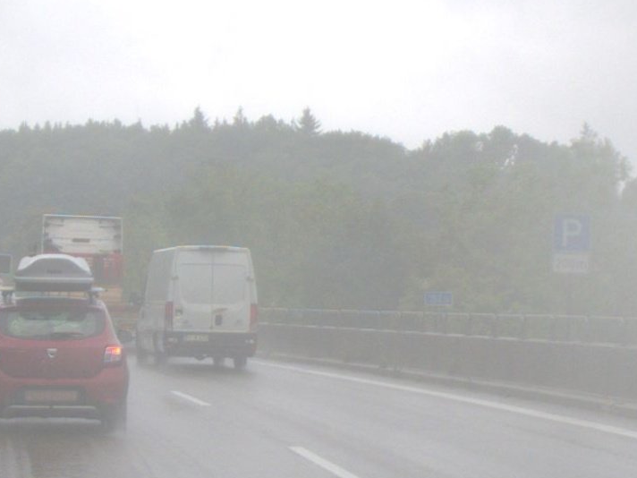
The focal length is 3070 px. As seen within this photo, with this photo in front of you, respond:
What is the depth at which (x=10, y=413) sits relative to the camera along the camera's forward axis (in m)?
32.7

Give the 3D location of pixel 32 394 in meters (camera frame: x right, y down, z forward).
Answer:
(-3.04, 1.64, 32.51)

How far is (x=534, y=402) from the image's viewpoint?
142ft

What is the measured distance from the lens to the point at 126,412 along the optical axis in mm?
32673

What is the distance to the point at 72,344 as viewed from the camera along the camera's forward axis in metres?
32.6

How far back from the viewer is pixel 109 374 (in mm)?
32634

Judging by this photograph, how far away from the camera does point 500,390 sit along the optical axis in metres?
48.3

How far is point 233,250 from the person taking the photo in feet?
207

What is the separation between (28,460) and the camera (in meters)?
32.7

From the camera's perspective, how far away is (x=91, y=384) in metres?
32.6
